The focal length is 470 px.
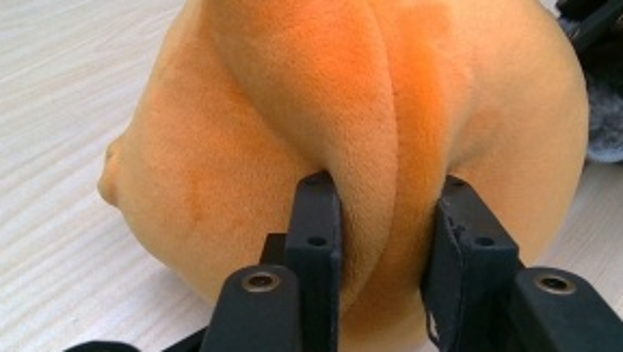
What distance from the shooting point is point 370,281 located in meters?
0.096

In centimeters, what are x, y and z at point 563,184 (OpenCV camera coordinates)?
(7.2, 0.2, 12.9)

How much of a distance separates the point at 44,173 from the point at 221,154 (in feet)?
0.456

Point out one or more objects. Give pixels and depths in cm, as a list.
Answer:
- ear (293, 48): 10.2 cm

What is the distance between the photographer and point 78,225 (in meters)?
0.192

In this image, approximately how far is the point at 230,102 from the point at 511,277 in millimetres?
67

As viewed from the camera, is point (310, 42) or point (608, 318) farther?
point (310, 42)

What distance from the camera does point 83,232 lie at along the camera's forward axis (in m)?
0.190

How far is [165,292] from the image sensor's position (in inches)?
6.82

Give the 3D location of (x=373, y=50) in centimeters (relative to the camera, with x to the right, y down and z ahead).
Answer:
(1.4, -2.8, 10.5)

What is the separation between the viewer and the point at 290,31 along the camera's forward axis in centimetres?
9.4

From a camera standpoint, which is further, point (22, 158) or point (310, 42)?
point (22, 158)

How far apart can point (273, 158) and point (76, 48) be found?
0.717ft

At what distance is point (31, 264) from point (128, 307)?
4.4cm

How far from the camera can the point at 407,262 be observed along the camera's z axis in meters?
0.094

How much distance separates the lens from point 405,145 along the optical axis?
89 millimetres

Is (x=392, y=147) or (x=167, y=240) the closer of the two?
(x=392, y=147)

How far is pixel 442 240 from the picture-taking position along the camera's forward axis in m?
0.084
